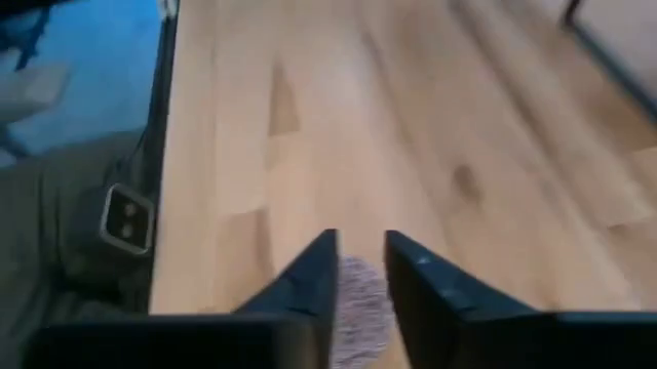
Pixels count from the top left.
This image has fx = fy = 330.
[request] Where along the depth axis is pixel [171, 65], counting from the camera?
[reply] 39.6 cm.
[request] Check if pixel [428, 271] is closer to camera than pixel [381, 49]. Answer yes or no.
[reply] Yes.
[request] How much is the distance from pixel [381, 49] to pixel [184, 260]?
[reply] 27.6 cm.
